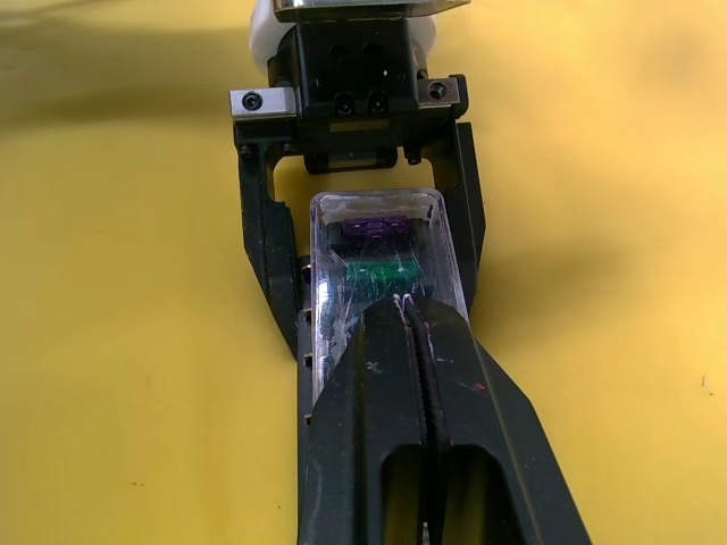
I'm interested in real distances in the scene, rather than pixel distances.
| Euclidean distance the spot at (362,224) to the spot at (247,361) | 6 centimeters |
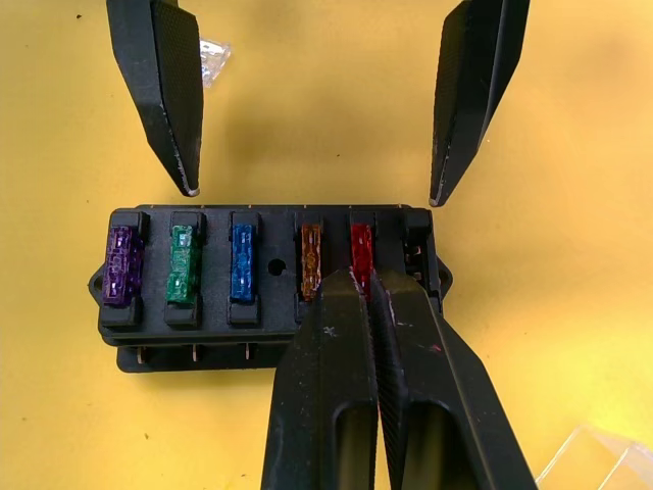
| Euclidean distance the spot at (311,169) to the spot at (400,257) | 5 centimeters |
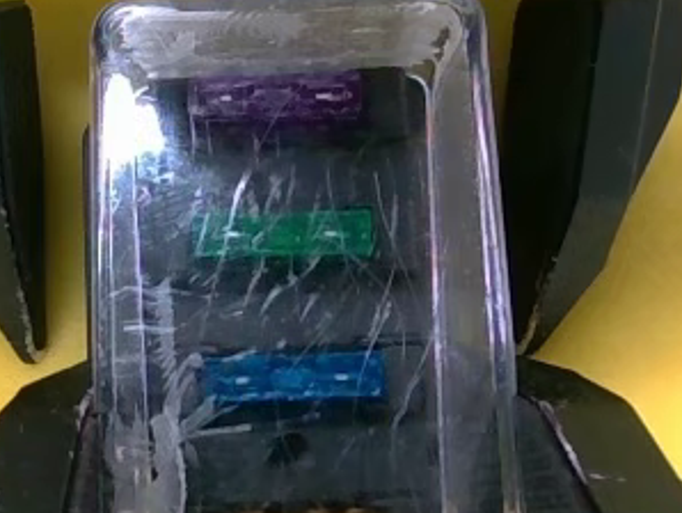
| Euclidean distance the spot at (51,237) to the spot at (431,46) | 6 centimeters |
